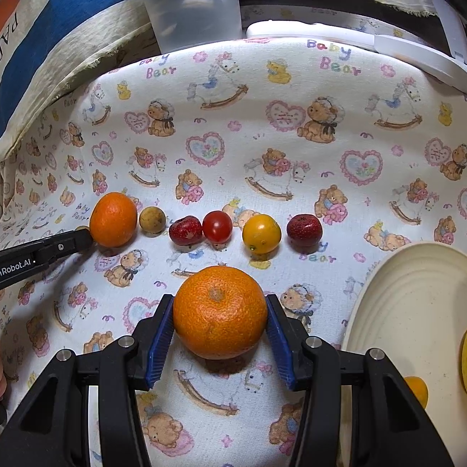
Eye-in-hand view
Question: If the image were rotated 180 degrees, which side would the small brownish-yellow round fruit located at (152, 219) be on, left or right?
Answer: right

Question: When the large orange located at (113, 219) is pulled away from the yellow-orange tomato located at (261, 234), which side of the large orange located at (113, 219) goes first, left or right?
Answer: left

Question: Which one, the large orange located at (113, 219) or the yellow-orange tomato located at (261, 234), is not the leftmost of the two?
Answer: the yellow-orange tomato

